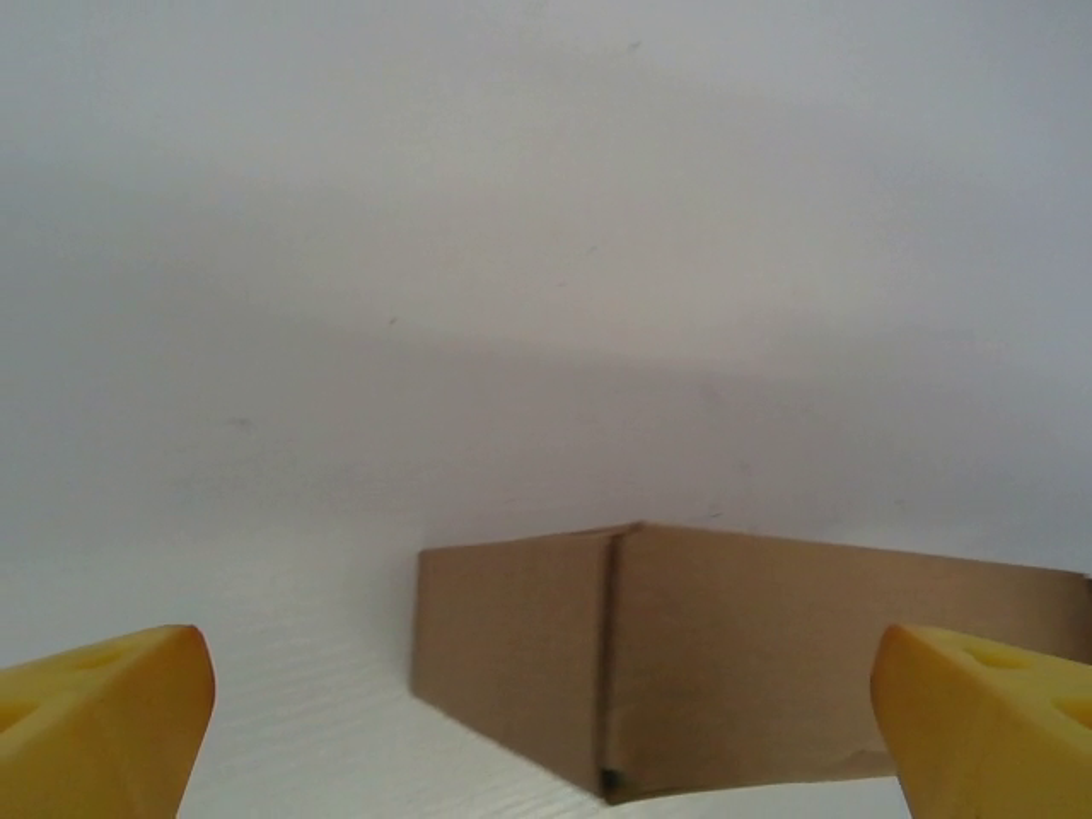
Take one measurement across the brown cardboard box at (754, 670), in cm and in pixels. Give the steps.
True size: about 4.1 cm
Opposite edges: (740, 534), (766, 782)
Size in pixels = sqrt((766 - 740)^2 + (782 - 534)^2) = 249 px
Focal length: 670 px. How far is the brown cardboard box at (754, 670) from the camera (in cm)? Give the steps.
Depth = focal length * true size / size in pixels = 670 * 4.1 / 249 = 11.0 cm
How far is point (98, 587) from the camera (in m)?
0.157
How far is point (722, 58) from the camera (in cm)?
28.9
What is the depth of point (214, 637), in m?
0.166
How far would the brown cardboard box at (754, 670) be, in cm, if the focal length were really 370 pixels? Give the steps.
Depth = focal length * true size / size in pixels = 370 * 4.1 / 249 = 6.1 cm
